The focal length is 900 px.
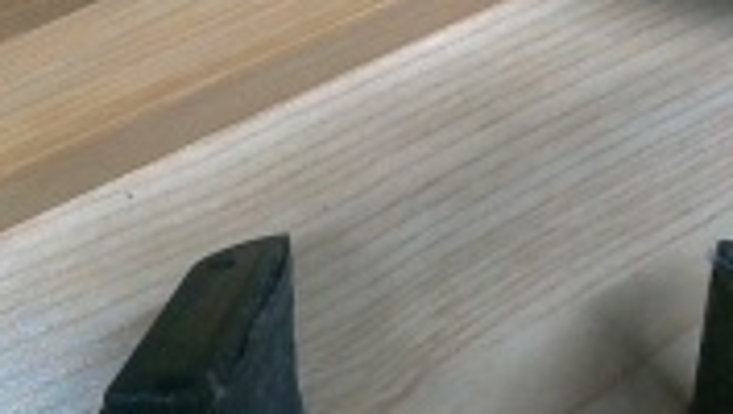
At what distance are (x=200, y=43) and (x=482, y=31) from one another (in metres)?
0.04

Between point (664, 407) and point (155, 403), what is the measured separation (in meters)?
0.07

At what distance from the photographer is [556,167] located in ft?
0.40

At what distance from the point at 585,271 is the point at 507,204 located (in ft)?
0.04

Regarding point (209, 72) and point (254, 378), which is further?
point (209, 72)

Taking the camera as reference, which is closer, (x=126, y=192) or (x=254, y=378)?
(x=254, y=378)

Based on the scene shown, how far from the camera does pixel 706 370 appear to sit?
8.9 cm

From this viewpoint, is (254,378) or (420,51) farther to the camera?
(420,51)

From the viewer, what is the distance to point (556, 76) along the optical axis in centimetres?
13.0

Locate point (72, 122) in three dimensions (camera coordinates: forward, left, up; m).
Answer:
(0.116, 0.037, 0.010)

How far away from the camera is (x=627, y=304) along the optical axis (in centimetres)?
11.2

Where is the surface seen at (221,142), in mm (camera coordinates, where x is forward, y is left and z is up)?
(126, 20, 9)

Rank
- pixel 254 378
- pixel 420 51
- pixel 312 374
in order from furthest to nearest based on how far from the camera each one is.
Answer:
pixel 420 51, pixel 312 374, pixel 254 378

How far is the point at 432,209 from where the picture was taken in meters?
0.12

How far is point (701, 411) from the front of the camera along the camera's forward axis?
98 millimetres

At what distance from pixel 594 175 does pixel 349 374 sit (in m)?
0.04

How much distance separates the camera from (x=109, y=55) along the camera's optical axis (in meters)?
0.12

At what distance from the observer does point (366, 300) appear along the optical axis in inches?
4.49

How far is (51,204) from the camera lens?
121 mm

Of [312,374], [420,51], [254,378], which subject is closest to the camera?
[254,378]

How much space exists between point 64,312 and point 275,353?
1.66 inches

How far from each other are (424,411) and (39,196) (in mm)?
57

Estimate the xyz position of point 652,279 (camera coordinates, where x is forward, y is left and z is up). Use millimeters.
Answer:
(114, -37, -9)
